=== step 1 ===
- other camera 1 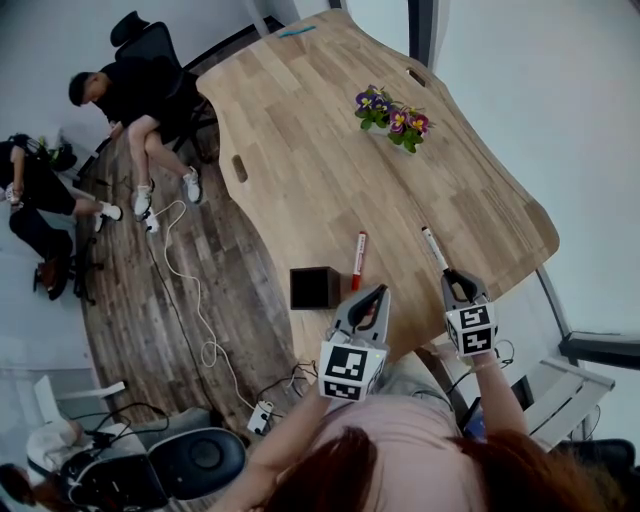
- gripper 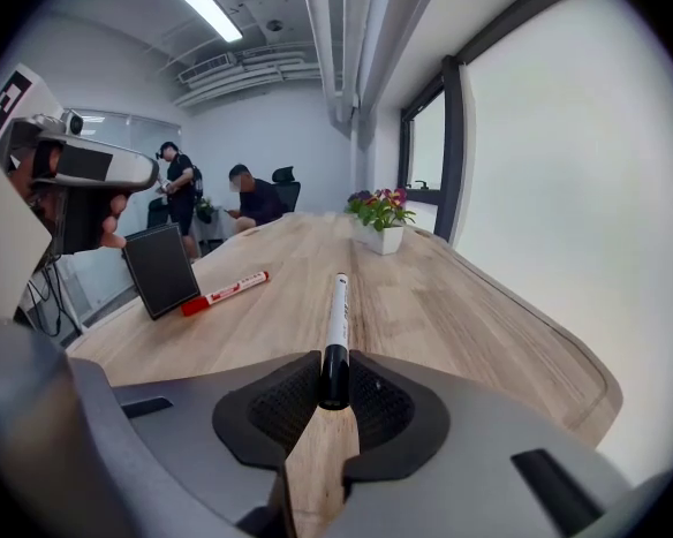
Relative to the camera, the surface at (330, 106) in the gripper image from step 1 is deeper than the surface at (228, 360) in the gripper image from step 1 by 154cm.
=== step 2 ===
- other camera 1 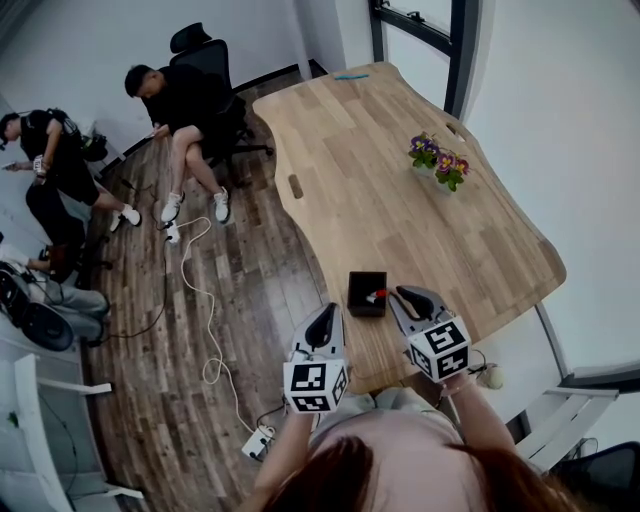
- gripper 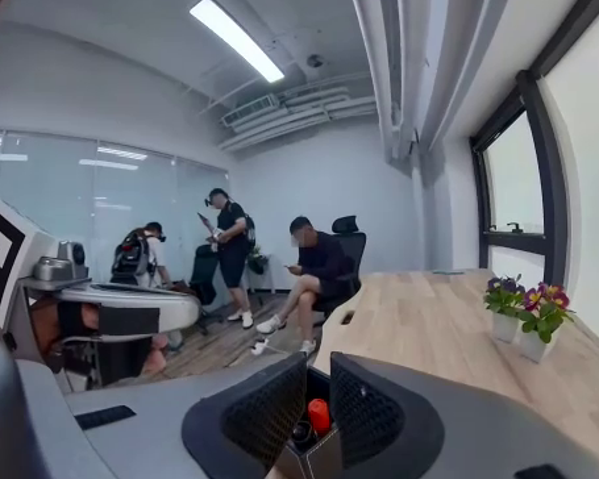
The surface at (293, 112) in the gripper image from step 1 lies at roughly 212cm from the camera.
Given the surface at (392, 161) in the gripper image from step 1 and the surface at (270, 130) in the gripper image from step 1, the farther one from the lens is the surface at (270, 130) in the gripper image from step 1.
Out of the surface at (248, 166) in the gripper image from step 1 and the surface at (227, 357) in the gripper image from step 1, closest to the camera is the surface at (227, 357) in the gripper image from step 1.
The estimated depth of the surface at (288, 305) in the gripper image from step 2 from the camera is 159cm.
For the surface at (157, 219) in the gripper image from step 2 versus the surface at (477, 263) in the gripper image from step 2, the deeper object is the surface at (157, 219) in the gripper image from step 2.
